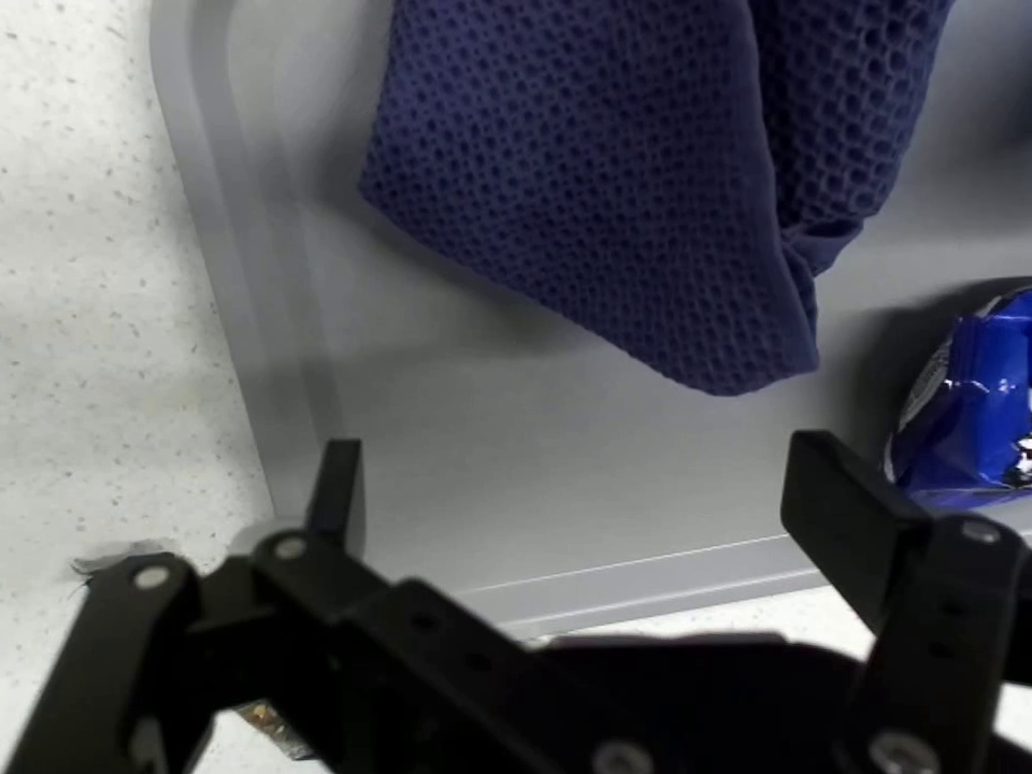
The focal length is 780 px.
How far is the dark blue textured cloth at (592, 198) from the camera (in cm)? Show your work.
Real size ≈ 14.0 cm
Endpoints: (364, 198), (887, 198)
Size in pixels = 887 - 364 = 523 px
Depth = focal length · real size / size in pixels = 780 · 14.0 / 523 = 20.9 cm
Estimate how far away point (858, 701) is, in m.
0.07
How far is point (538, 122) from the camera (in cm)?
22.0
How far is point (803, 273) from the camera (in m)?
0.21
